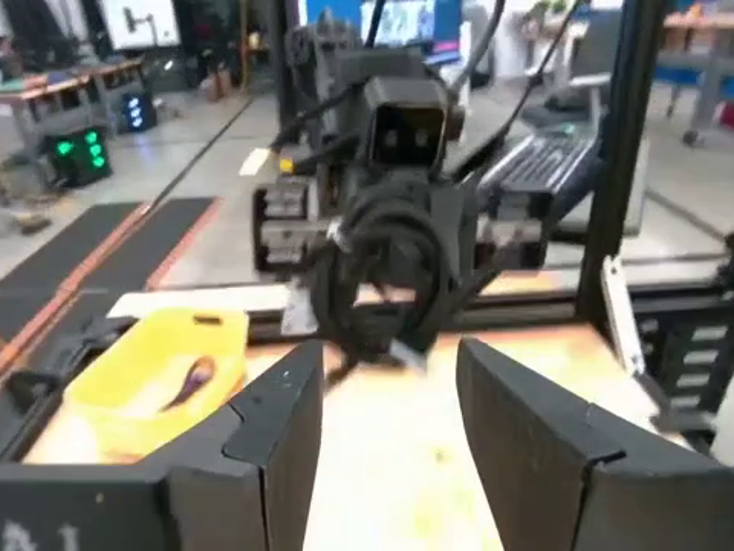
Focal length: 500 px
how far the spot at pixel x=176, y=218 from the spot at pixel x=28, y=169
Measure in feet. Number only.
5.3
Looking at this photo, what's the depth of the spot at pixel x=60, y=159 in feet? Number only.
13.1
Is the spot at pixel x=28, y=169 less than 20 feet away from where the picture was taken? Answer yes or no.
yes
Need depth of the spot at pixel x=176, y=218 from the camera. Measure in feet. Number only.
11.0
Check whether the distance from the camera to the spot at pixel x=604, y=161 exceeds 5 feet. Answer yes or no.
no
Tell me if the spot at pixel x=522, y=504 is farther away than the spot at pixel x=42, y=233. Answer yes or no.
no
